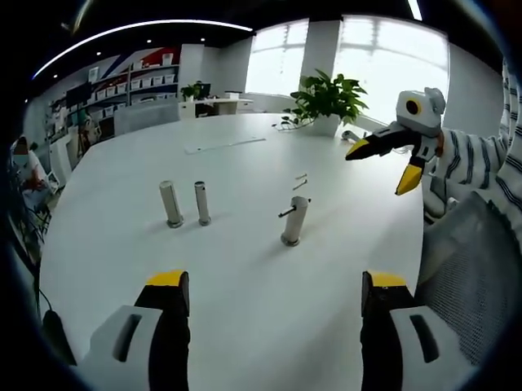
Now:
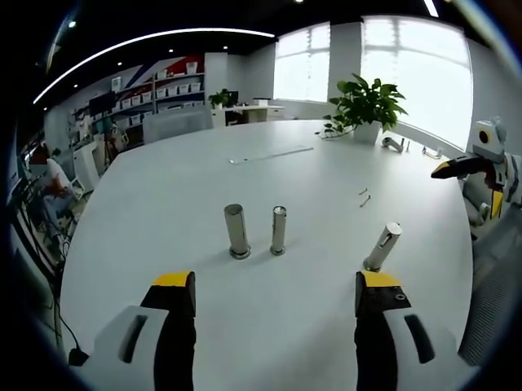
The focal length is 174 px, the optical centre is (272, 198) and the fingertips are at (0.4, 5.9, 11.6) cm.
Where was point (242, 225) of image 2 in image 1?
[173, 197]
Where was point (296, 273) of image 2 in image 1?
[217, 240]
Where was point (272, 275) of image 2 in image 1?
[196, 241]
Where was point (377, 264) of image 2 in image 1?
[294, 237]
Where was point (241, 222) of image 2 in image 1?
[171, 195]
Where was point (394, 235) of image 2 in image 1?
[299, 207]
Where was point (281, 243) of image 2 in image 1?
[206, 214]
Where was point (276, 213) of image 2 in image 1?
[197, 187]
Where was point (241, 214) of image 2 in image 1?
[171, 188]
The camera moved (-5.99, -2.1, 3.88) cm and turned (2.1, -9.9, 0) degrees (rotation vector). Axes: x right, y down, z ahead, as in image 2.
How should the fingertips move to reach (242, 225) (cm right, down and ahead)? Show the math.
In image 1: (173, 197)
Lens distortion: too large to triangulate
Depth ≈ 17.4 cm
Right of the camera = (x - centre x) * depth / focal length = (242 - 272) * 17.4 / 174 = -3.0 cm
Down from the camera = (y - centre y) * depth / focal length = (225 - 198) * 17.4 / 174 = 2.7 cm
From the fingertips = (right, down, depth) - fingertips = (-3.0, 2.7, 17.4) - (0.4, 5.9, 11.6) = (-3.4, -3.2, 5.8) cm
Between the fingers? no
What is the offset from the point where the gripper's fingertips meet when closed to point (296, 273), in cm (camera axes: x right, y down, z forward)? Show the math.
In image 1: (217, 240)
Lens distortion: too large to triangulate
Depth ≈ 17.7 cm
Right of the camera ≈ 2.7 cm
Down from the camera ≈ 8.2 cm
From the fingertips = (right, down, depth) - fingertips = (2.7, 8.2, 17.7) - (0.4, 5.9, 11.6) = (2.3, 2.3, 6.1) cm
Between the fingers? no
